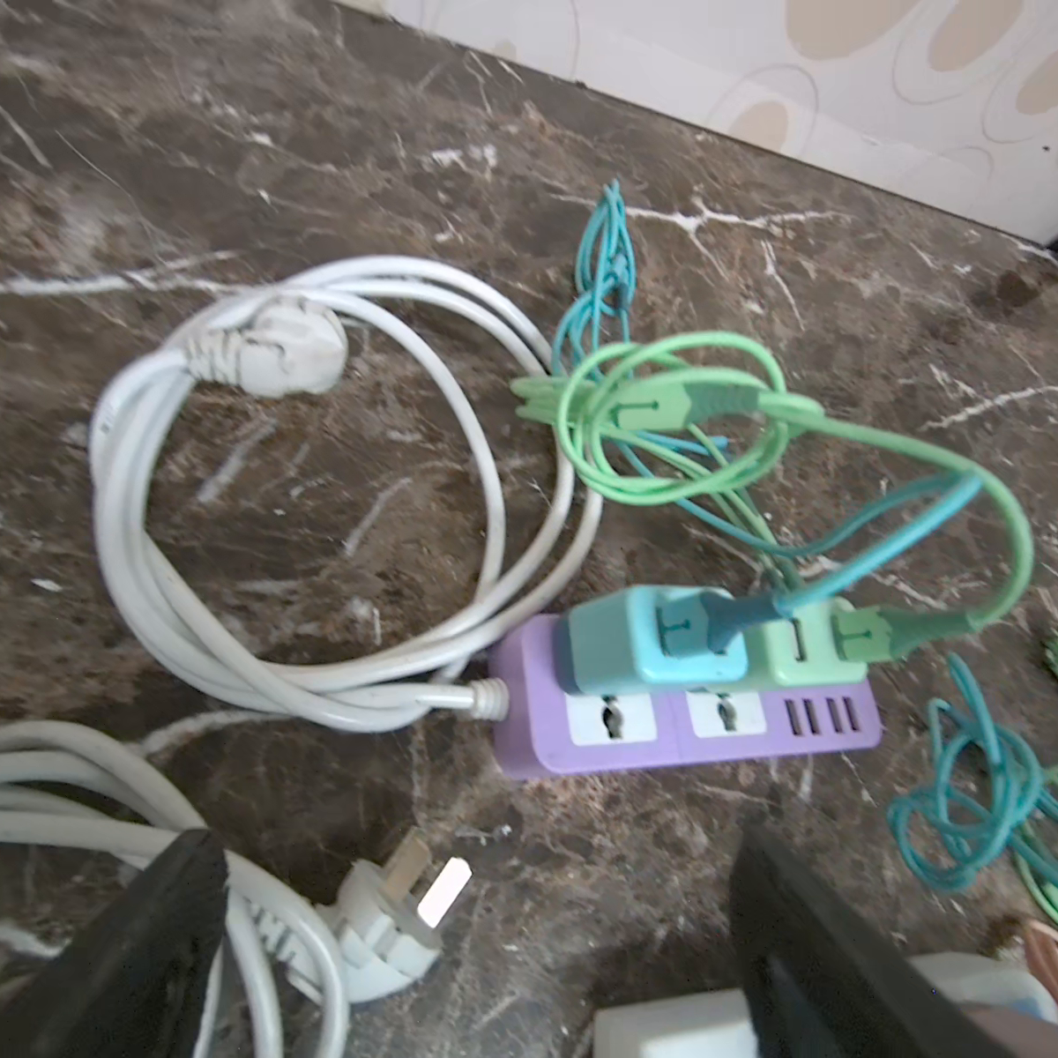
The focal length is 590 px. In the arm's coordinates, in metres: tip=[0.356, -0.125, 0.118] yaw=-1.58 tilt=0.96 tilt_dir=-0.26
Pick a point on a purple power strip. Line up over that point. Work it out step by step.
Purple power strip: pixel (814, 718)
Spot straight below the gripper: (360, 856)
Offset right in the picture ≈ 0.171 m
Offset up in the picture ≈ 0.042 m
Picture right, in the arm's axes = (cos(yaw), sin(yaw)) = (cos(-1.58), sin(-1.58)) = (-0.009, -1.000)
Picture up, in the arm's axes = (-sin(yaw), cos(yaw)) = (1.000, -0.009)
Move = offset right × picture right + offset up × picture up = 0.171 × (-0.009, -1.000) + 0.042 × (1.000, -0.009) = (0.040, -0.171) m
Goal = tip + move = (0.356, -0.125) + (0.040, -0.171) = (0.396, -0.296) m
Distance to move = √(0.040² + (-0.171)²) = 0.176 m
Lined up already (within 0.02 m)? 0.176 ≥ 0.02, so no
